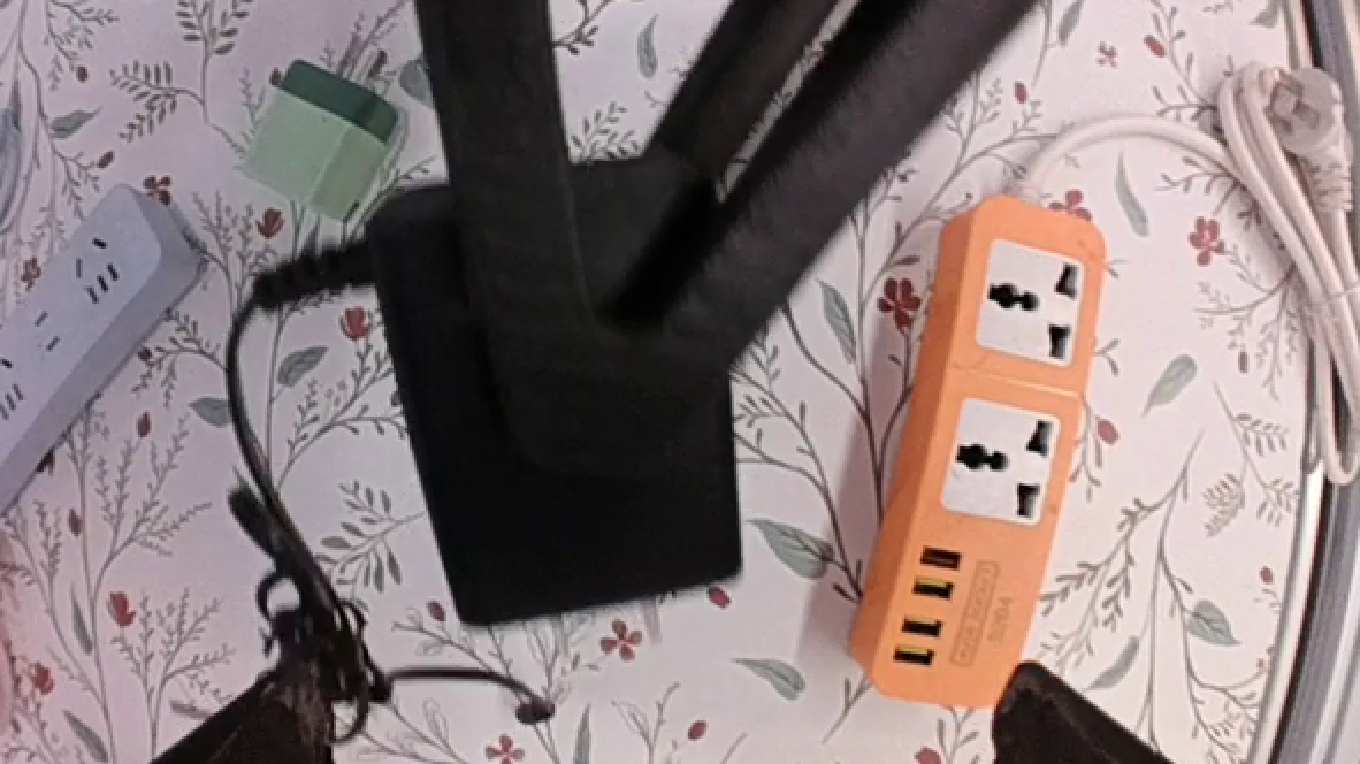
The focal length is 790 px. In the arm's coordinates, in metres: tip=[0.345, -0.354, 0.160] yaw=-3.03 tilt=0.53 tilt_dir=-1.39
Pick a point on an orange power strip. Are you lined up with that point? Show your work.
Orange power strip: at (997, 408)
Where the gripper would land: (680, 521)
Gap right in the picture ≈ 0.096 m
Gap up in the picture ≈ 0.037 m
Picture right, in the arm's axes = (cos(yaw), sin(yaw)) = (cos(-3.03), sin(-3.03)) = (-0.994, -0.111)
Picture up, in the arm's axes = (-sin(yaw), cos(yaw)) = (0.111, -0.994)
Move = gap right * picture right + gap up * picture up = 0.096 * (-0.994, -0.111) + 0.037 * (0.111, -0.994) = (-0.091, -0.047) m
Target = tip + move = (0.345, -0.354) + (-0.091, -0.047) = (0.254, -0.401) m
Length of the move = sqrt((-0.091)^2 + (-0.047)^2) = 0.102 m
Lined up (within 0.02 m)? 0.102 >= 0.02, so no
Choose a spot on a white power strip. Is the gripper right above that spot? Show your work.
White power strip: at (127, 263)
Where the gripper would land: (680, 521)
Gap right in the picture ≈ -0.198 m
Gap up in the picture ≈ 0.086 m
Picture right, in the arm's axes = (cos(yaw), sin(yaw)) = (cos(-3.03), sin(-3.03)) = (-0.994, -0.111)
Picture up, in the arm's axes = (-sin(yaw), cos(yaw)) = (0.111, -0.994)
Move = gap right * picture right + gap up * picture up = -0.198 * (-0.994, -0.111) + 0.086 * (0.111, -0.994) = (0.206, -0.064) m
Target = tip + move = (0.345, -0.354) + (0.206, -0.064) = (0.551, -0.418) m
Length of the move = sqrt(0.206^2 + (-0.064)^2) = 0.216 m
Lined up (within 0.02 m)? 0.216 >= 0.02, so no
